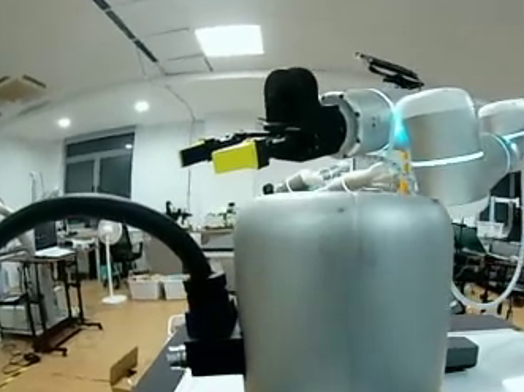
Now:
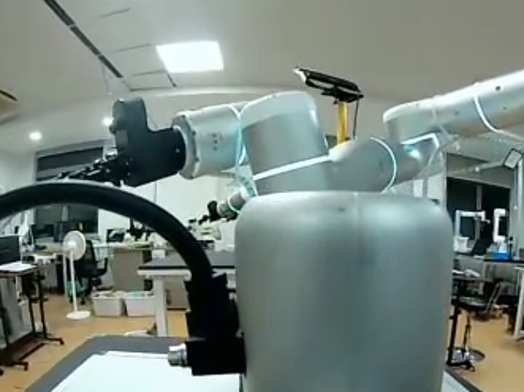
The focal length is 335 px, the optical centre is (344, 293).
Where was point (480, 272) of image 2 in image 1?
[520, 258]
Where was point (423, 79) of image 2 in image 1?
[462, 67]
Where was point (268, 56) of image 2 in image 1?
[309, 40]
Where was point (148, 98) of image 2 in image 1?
[183, 82]
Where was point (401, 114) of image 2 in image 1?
[498, 111]
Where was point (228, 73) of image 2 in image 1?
[268, 57]
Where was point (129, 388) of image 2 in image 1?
hidden
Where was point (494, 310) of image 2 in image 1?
out of view
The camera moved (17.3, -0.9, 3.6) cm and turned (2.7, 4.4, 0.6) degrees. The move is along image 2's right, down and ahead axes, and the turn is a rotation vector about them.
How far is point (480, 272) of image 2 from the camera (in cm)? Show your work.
Match in image 1: (520, 258)
Lens distortion: too large to triangulate
Depth by eye: about 418.9 cm
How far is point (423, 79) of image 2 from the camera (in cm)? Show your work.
Match in image 1: (462, 67)
Lens distortion: too large to triangulate
Depth by eye: about 296.3 cm
